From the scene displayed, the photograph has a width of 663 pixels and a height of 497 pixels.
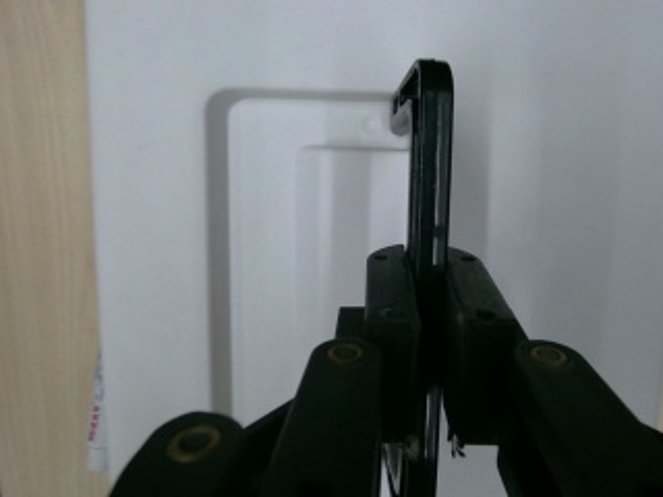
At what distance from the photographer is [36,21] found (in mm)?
267

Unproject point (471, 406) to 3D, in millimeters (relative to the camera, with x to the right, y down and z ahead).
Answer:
(23, 27, 73)

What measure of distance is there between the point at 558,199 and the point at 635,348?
0.210 feet

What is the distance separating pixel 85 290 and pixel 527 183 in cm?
26.1

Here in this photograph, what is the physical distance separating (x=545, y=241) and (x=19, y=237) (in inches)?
11.44

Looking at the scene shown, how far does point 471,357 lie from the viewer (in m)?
0.072

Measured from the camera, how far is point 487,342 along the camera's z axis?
0.235 ft

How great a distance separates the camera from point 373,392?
0.063 meters

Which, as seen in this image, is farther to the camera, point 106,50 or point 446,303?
point 106,50

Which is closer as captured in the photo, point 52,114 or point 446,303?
point 446,303

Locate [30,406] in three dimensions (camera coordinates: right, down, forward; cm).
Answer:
(-18.7, 9.9, 29.8)

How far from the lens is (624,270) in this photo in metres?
0.151

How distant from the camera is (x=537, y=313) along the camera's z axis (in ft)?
0.513

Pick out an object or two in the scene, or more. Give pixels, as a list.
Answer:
- handle [427, 156]
- lid [278, 208]

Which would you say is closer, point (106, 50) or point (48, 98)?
point (106, 50)

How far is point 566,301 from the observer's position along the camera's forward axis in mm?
155

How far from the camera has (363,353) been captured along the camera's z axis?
71 mm

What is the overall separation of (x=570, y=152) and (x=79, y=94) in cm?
26.3
